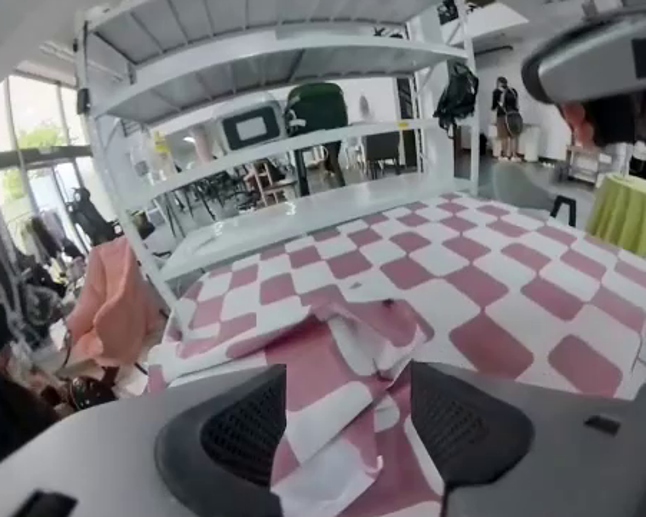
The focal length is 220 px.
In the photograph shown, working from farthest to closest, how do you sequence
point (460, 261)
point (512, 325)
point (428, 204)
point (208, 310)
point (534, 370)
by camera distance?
point (428, 204) > point (208, 310) > point (460, 261) > point (512, 325) > point (534, 370)

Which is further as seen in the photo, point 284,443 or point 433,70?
point 433,70

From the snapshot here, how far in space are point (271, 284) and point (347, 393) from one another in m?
0.26

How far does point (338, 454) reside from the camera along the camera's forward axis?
0.470ft

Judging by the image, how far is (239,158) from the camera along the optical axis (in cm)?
83.0

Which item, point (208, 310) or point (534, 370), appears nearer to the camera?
point (534, 370)

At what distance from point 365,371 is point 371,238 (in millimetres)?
318

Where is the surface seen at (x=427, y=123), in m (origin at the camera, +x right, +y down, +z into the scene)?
(0.548, -0.733, 0.964)

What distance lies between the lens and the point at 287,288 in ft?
1.26

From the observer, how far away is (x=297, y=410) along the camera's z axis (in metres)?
0.19

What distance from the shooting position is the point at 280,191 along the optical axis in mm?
2016

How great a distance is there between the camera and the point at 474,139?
1.07 m

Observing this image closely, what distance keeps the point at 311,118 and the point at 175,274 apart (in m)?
0.97

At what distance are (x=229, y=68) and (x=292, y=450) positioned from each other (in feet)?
4.06

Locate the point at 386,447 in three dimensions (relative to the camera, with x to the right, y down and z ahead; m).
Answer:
(0.047, 0.155, 0.138)

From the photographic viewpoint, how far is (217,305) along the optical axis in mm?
392

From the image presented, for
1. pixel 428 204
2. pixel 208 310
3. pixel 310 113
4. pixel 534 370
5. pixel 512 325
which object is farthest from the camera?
pixel 310 113

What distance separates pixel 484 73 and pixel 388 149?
336.2 cm

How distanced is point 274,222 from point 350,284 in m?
0.91

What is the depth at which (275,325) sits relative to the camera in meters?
0.31

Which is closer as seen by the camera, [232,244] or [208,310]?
[208,310]

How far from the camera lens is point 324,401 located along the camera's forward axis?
7.53 inches

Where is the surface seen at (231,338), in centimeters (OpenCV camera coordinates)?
(-13.8, 11.9, 30.4)
